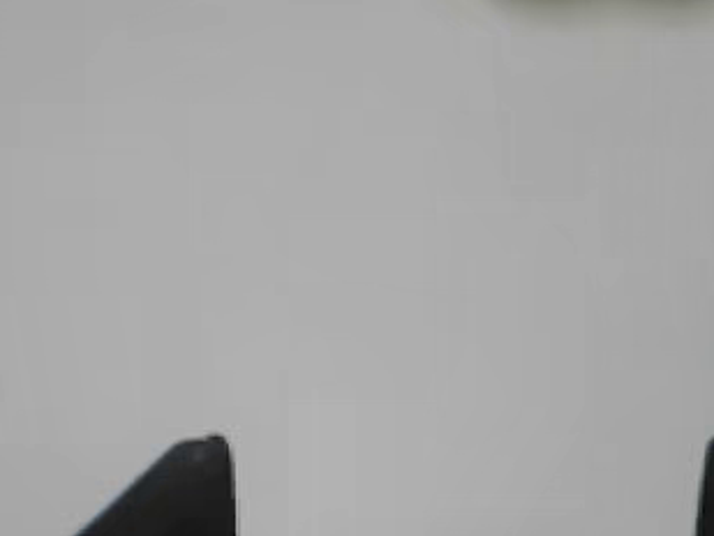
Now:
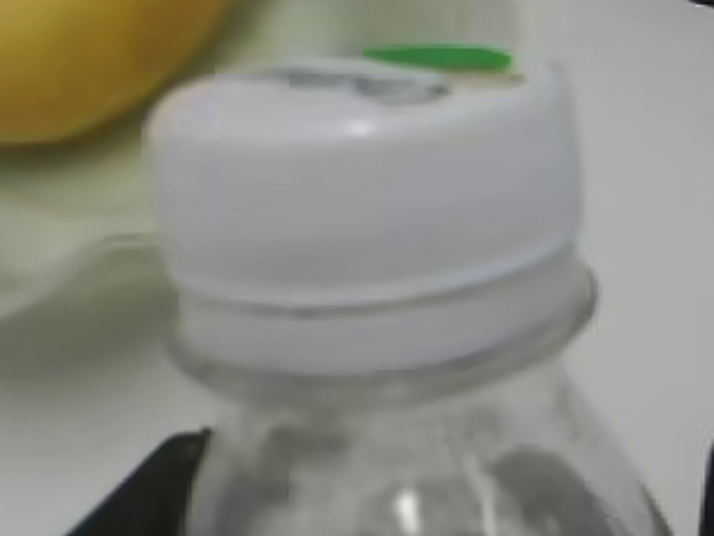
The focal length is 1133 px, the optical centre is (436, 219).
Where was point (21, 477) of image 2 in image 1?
[530, 30]
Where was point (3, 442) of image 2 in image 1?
[521, 15]
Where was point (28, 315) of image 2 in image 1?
out of view
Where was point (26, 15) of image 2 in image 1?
out of view
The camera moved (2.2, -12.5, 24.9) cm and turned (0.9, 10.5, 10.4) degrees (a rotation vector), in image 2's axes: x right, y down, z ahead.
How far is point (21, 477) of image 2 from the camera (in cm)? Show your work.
Match in image 1: (530, 30)
Lens distortion: small
With the camera's turn undone = (530, 30) rotated by (-0.9, -10.5, -10.4) degrees = (289, 52)
Disparity in y = 52 - 477 = -425 px
Pixels from centre = 52 - 219 = -167 px
Depth = (focal length * move down - pixels from centre * move ahead) / disparity = (1133 * (-12.5) - (-167) * 24.9) / (-425) = (-14162.5 - (-4158.3)) / (-425) = -10004.2 / (-425) = 23.5 cm
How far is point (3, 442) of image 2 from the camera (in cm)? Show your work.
Match in image 1: (521, 15)
Lens distortion: small
With the camera's turn undone = (521, 15) rotated by (-0.9, -10.5, -10.4) degrees = (277, 39)
Disparity in y = 39 - 442 = -403 px
Pixels from centre = 39 - 219 = -180 px
Depth = (focal length * move down - pixels from centre * move ahead) / disparity = (1133 * (-12.5) - (-180) * 24.9) / (-403) = (-14162.5 - (-4482)) / (-403) = -9680.5 / (-403) = 24.0 cm
